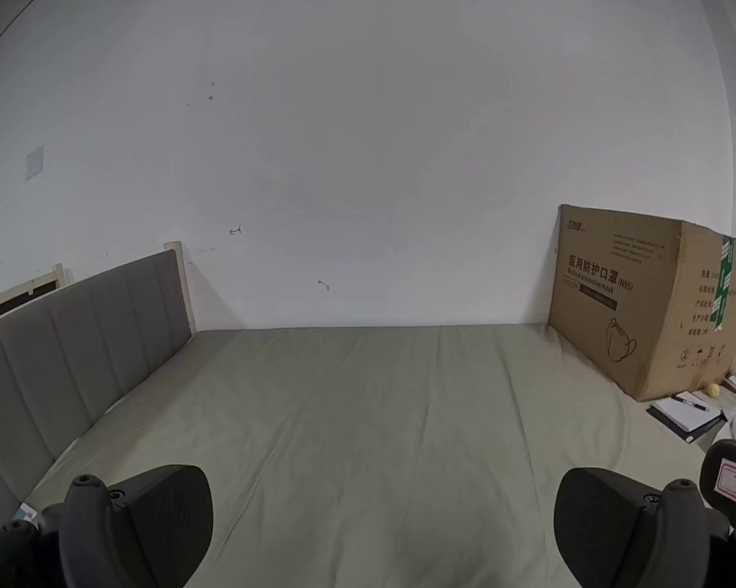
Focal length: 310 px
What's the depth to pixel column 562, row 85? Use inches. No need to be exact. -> 36 inches
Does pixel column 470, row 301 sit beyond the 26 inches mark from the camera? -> yes
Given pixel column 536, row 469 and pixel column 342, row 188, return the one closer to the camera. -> pixel column 536, row 469
